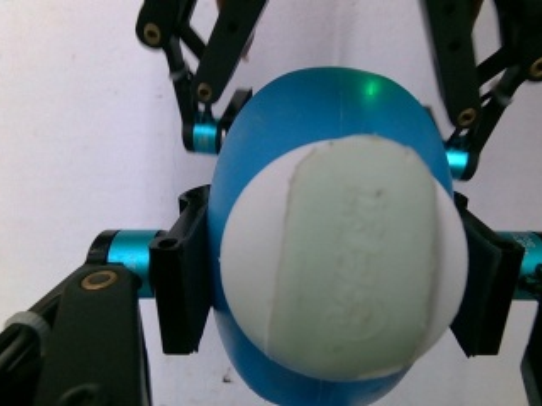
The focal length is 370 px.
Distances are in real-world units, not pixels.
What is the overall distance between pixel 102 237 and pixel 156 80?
22.7 cm

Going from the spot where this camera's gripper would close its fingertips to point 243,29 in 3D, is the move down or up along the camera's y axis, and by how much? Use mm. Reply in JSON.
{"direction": "up", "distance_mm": 63}

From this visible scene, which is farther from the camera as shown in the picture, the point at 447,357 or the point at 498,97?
the point at 447,357

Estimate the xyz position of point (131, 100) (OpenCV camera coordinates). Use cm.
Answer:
(-10.7, -7.9, 28.7)

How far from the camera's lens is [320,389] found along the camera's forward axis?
3.21 inches

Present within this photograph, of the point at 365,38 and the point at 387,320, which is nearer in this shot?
the point at 387,320

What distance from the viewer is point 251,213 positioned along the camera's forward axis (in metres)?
0.07

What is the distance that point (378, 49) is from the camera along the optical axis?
26.3 cm

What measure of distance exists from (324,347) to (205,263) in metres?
0.04

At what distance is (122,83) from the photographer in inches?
11.28

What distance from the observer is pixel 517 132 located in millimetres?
256

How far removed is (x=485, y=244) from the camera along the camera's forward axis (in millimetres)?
77

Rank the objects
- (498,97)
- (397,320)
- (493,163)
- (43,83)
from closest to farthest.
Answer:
(397,320)
(498,97)
(493,163)
(43,83)

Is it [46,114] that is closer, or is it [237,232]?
[237,232]

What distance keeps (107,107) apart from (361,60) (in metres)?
0.20

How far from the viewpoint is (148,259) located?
0.268 ft

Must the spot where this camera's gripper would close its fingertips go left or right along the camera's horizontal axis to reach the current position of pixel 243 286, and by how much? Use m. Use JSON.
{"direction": "left", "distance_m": 0.019}

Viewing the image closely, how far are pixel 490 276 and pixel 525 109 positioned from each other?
24.1 centimetres

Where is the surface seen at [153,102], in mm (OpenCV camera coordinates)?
(-90, -77, 285)

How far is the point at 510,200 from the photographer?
0.853 feet

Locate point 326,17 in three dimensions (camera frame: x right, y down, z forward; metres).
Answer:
(0.040, -0.135, 0.266)

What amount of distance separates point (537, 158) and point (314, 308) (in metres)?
0.27

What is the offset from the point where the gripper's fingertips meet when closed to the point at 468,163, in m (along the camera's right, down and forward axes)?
(0.060, -0.022, 0.022)

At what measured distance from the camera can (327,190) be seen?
0.199 feet

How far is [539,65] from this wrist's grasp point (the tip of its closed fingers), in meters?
0.09

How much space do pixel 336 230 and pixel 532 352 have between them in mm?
49

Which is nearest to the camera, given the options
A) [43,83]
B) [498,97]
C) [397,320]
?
[397,320]
